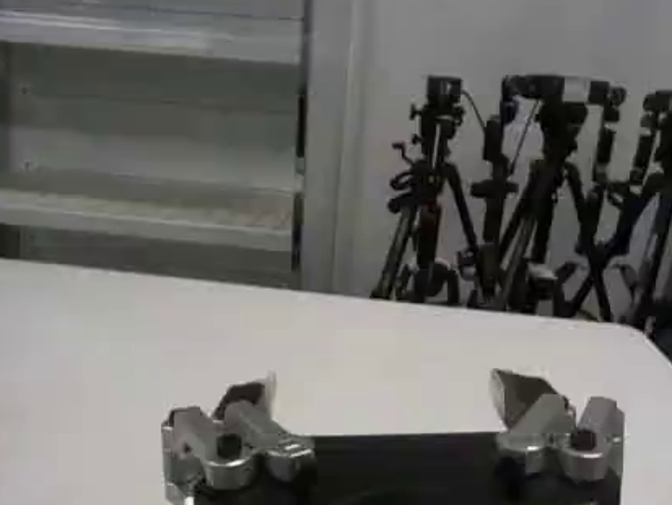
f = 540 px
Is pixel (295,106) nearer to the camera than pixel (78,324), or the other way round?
Pixel (78,324).
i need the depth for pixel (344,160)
1.56 m.
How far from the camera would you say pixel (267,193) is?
1.41 m.
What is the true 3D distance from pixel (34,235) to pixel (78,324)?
1.20 m.
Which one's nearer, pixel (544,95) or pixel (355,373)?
Pixel (355,373).
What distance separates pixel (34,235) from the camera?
1.58 m.
